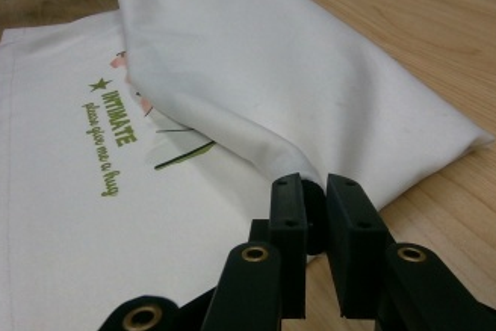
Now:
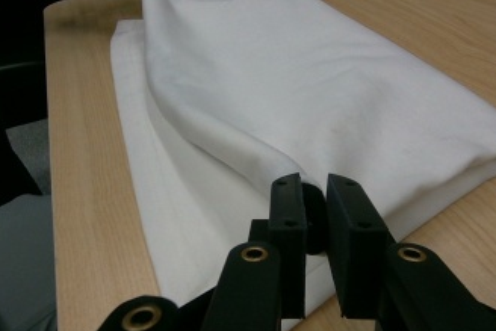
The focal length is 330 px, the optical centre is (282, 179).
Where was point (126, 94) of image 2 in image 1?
out of view
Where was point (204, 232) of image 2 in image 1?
[38, 302]
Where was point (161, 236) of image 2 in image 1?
out of view
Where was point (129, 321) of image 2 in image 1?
on the gripper
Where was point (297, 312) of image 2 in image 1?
on the gripper
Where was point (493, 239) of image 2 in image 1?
hidden
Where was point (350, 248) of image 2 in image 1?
on the gripper
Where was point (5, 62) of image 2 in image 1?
out of view
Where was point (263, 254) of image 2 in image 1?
on the gripper
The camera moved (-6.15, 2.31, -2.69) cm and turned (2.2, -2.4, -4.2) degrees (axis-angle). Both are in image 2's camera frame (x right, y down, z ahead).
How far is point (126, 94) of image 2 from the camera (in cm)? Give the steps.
Same point in image 1: out of view, so can't triangulate
Depth by eye: about 26.8 cm
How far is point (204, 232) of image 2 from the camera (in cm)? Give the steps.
Same point in image 1: (38, 302)
Lens distortion: small
With the camera's turn undone = (38, 302) rotated by (-2.2, 2.4, 4.2) degrees = (47, 295)
Shift in x = 47 - 204 = -157 px
Pixels from centre = 47 - 282 = -235 px
Depth = (focal length * move right - pixels from centre * move ahead) / shift = (330 * (-6.15) - (-235) * (-2.69)) / (-157) = (-2029.5 - 632.15) / (-157) = -2661.65 / (-157) = 17.0 cm
